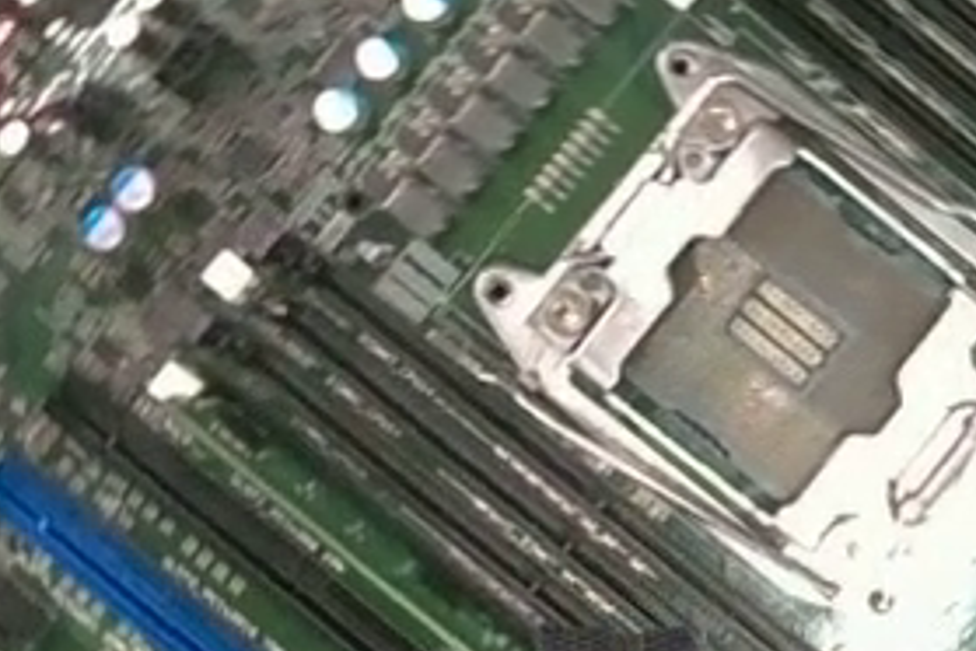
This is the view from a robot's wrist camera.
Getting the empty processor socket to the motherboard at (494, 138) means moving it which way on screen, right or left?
left
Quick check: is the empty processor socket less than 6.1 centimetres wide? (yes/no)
No
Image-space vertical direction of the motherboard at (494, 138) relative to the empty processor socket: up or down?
up
